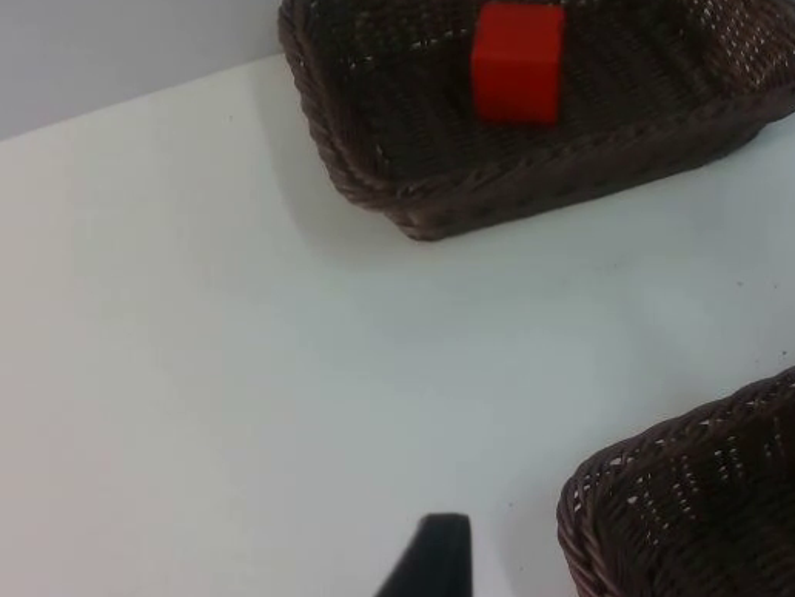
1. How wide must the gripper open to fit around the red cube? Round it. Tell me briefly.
The real-world width of the red cube is close to 5 cm.
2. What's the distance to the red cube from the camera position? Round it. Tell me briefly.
From the viewpoint of this photo, the red cube is 55 cm away.
